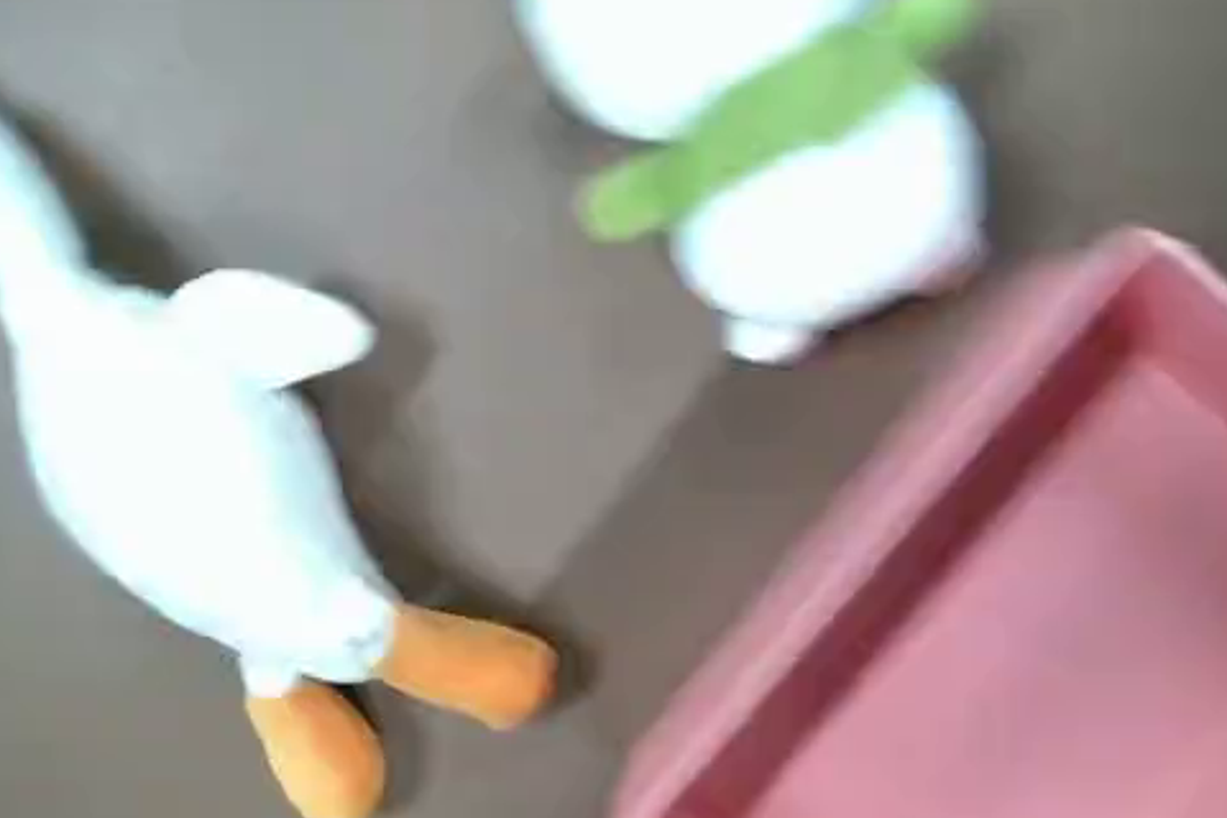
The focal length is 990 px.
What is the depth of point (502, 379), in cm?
43.3
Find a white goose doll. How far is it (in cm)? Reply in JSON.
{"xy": [177, 456], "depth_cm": 36.2}
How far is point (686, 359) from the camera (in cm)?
43.2
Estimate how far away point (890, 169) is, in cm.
35.5
